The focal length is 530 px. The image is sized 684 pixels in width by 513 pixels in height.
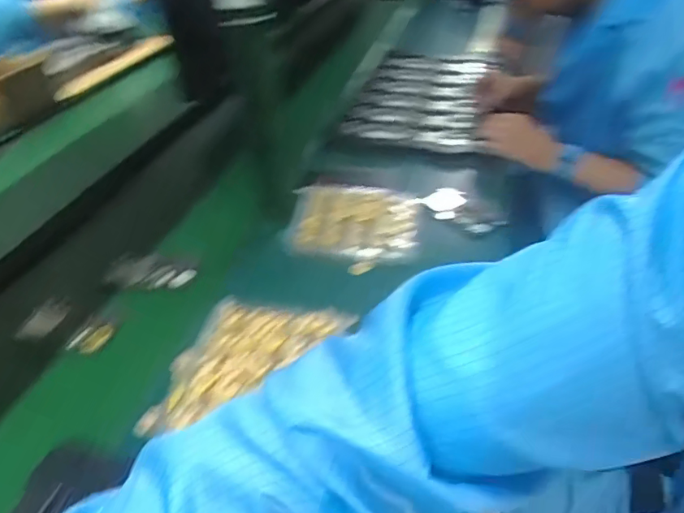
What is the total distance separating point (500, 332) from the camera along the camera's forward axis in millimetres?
234

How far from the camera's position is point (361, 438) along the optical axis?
0.774 feet

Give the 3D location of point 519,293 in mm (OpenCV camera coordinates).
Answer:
(80, 17, 238)

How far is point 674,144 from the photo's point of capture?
74.4 cm

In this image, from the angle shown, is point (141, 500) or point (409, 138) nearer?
point (141, 500)

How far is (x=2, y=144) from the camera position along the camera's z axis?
3.422ft

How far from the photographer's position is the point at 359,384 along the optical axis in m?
0.25

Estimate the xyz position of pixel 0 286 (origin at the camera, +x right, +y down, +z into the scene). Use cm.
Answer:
(-61.6, 5.5, 95.7)

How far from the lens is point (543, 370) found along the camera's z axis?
0.22 metres

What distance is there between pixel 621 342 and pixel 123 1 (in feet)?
5.29

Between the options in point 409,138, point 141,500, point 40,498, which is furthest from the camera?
point 409,138

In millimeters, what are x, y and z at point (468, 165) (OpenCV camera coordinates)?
(218, -156, 913)

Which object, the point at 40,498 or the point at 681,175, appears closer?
the point at 681,175

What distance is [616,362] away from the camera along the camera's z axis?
8.35 inches

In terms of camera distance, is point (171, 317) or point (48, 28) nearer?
point (171, 317)

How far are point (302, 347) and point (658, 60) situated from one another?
616mm

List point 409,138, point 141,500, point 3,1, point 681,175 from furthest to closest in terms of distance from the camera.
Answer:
point 3,1, point 409,138, point 141,500, point 681,175

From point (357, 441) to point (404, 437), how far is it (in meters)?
0.02

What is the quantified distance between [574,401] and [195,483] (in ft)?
0.56

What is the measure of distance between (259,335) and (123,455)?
170 millimetres

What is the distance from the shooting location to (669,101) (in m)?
0.72

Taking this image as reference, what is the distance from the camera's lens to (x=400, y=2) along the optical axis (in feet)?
6.13

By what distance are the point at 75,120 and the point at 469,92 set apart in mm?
1050
